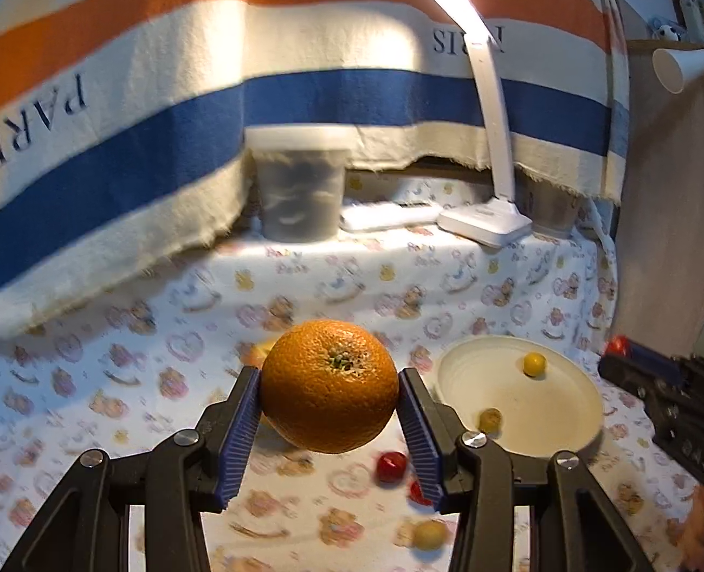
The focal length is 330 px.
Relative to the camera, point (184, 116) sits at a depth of 8in.
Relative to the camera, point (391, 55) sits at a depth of 11in.
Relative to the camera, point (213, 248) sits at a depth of 11in.
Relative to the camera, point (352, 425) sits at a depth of 4in.
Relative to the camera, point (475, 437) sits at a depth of 3in.
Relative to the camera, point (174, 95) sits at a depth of 7in.
